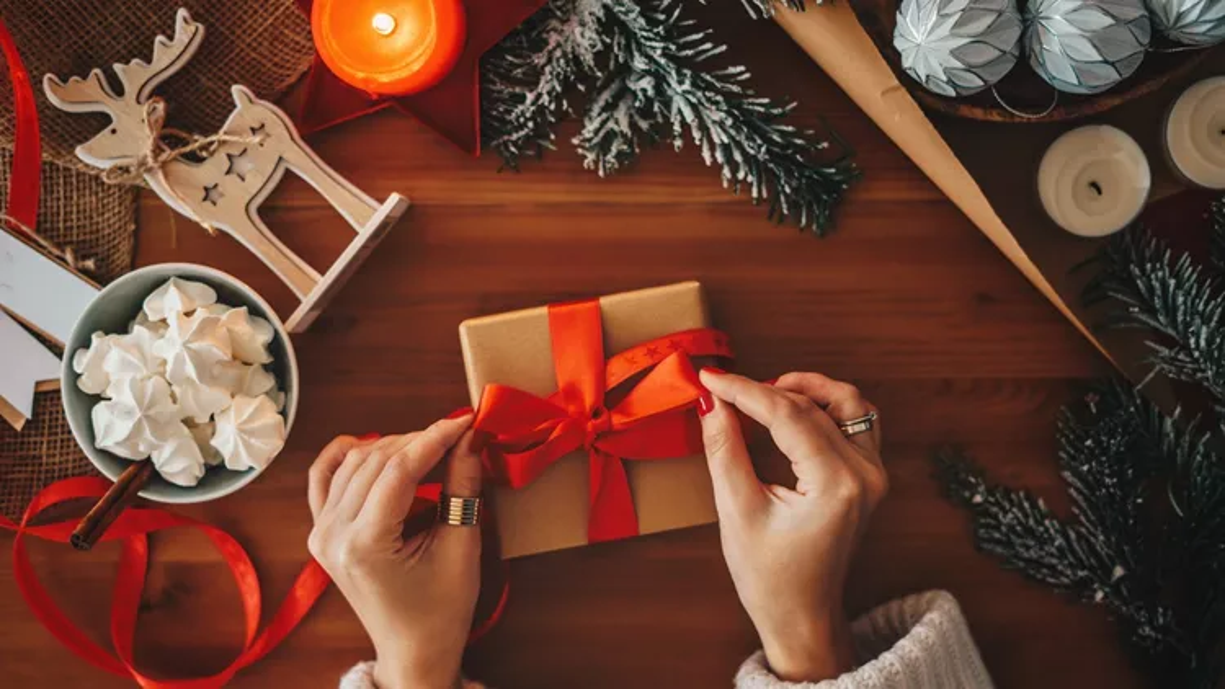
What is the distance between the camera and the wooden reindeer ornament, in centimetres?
64.3 cm
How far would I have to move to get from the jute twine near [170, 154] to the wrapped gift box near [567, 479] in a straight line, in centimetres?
25.0 cm
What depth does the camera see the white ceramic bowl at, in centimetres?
61.7 cm
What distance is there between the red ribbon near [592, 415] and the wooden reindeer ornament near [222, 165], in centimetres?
22.3 cm
